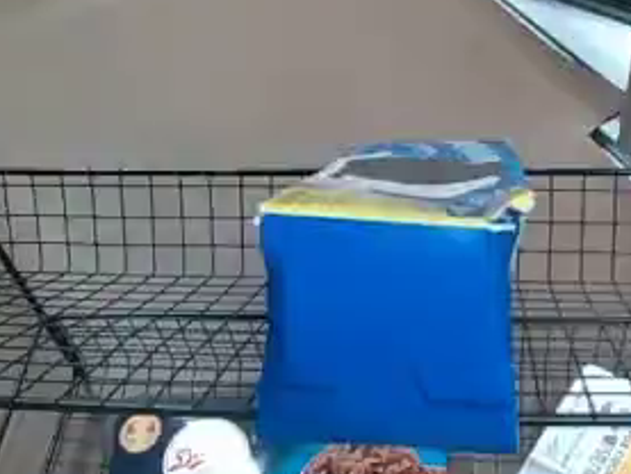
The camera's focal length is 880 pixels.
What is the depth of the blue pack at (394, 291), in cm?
18.6
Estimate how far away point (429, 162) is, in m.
0.276
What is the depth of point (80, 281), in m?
0.549
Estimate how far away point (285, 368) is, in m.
0.194
